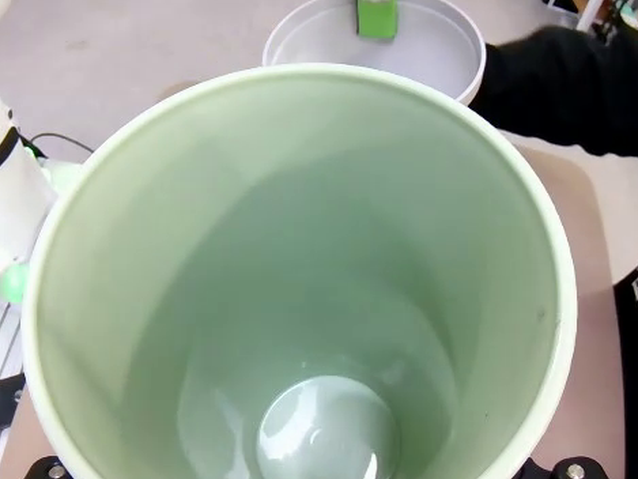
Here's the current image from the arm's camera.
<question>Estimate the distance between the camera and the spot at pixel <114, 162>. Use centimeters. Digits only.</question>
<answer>9.3</answer>
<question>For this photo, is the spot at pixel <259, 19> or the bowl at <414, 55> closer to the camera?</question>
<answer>bowl at <414, 55></answer>
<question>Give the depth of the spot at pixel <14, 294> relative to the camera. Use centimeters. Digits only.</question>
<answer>57.0</answer>
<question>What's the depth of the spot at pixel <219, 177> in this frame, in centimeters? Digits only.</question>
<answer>11.1</answer>
